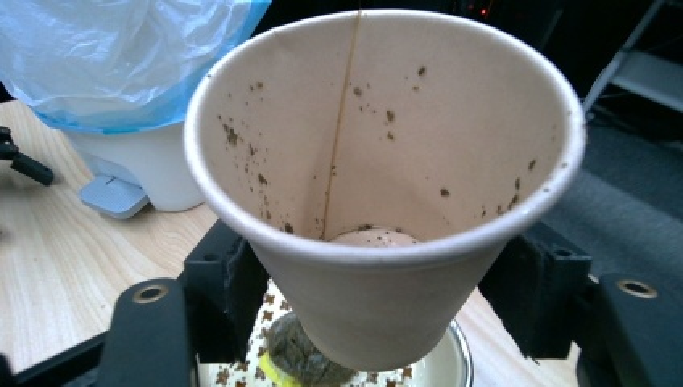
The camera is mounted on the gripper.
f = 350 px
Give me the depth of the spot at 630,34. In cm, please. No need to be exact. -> Approximately 150 cm.
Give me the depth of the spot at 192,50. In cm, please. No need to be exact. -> Approximately 26 cm.
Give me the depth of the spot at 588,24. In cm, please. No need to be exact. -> Approximately 162 cm.
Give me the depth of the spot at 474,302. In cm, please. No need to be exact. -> Approximately 34 cm.
